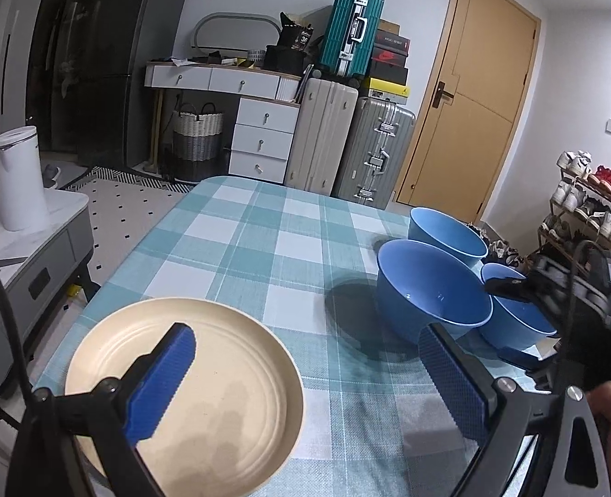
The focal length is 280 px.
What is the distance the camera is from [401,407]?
0.251m

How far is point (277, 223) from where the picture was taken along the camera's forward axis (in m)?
0.515

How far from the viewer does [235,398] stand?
0.702 feet

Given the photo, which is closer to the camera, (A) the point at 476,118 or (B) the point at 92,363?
(B) the point at 92,363

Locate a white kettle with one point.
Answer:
(18, 179)

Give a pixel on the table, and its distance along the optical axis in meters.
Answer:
(240, 252), 0.412 meters

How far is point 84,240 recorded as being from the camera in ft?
1.923

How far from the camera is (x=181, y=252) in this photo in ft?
1.236

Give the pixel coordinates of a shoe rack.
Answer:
(592, 206)

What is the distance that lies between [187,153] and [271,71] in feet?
2.269

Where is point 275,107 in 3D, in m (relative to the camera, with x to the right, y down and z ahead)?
(-0.168, -0.774, 1.409)

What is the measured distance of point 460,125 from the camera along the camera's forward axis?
1.816 metres

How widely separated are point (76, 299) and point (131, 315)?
30.02 inches

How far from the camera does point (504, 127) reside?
1.780 m

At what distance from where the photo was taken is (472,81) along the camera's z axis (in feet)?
5.289

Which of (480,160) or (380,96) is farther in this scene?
(480,160)

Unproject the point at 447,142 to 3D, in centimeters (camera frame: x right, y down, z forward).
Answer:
(111.8, -82.7, 190.2)

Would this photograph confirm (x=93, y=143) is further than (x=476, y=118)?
No

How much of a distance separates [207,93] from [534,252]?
2515mm

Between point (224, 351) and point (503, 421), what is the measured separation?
24.1cm
